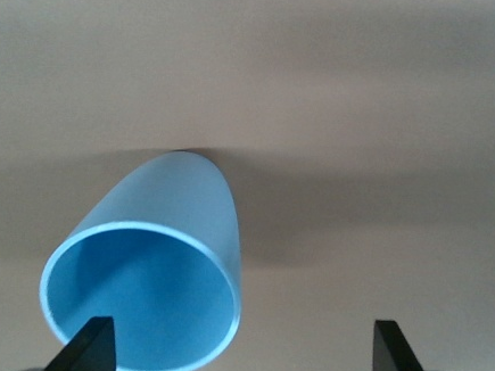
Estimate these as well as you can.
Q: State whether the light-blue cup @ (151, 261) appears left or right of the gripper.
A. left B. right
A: A
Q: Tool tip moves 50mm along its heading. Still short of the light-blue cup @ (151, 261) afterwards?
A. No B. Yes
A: B
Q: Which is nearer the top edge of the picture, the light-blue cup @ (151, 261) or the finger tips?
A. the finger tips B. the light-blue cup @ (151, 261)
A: B
